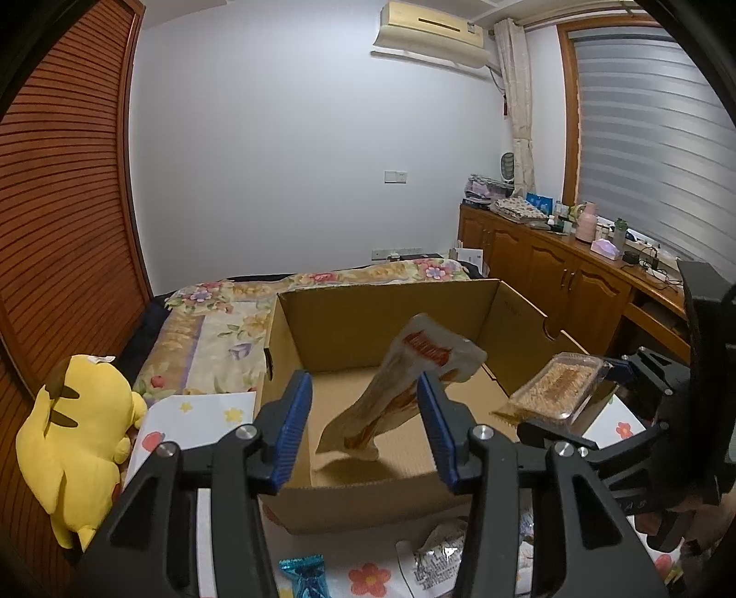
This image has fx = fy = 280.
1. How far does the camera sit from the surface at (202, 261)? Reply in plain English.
It's roughly 1819 millimetres from the lens.
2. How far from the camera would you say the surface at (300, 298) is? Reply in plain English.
It's about 326 millimetres away.
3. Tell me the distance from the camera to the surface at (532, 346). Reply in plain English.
It's 300 millimetres away.
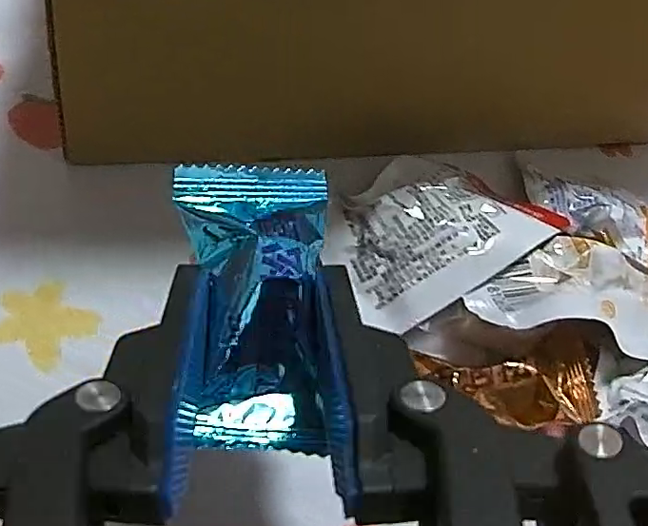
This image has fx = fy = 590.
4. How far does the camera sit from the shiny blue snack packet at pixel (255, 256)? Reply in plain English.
It's roughly 119 millimetres from the lens.
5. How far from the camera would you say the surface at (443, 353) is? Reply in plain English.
It's about 181 millimetres away.
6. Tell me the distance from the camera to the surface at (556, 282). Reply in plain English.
It's 173 millimetres away.
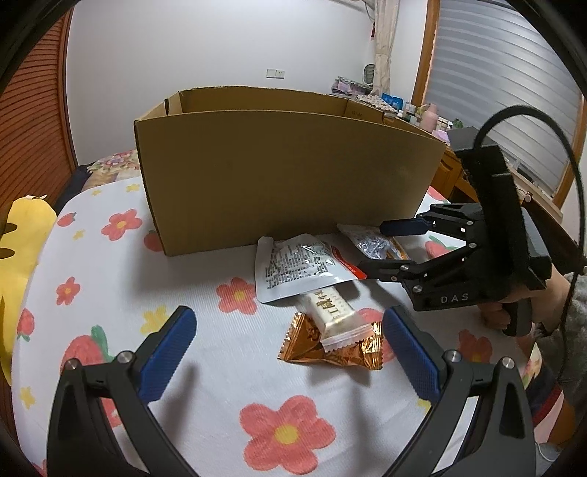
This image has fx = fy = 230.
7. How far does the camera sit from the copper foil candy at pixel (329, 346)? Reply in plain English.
It's roughly 113 millimetres from the lens.
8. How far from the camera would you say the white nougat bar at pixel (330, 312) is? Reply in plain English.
It's about 130 millimetres away.
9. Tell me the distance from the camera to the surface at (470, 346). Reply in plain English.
It's 145 millimetres away.
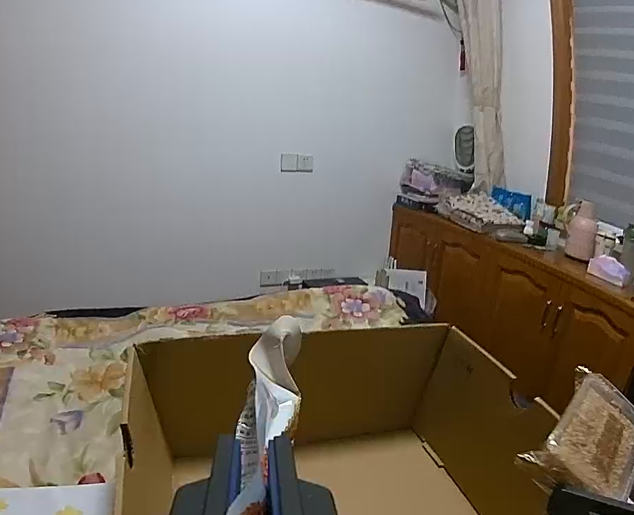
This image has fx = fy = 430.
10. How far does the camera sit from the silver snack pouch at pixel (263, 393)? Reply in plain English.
It's roughly 125 millimetres from the lens.
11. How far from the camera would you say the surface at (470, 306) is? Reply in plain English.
It's about 1844 millimetres away.
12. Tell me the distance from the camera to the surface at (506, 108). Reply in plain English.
It's 2015 millimetres away.
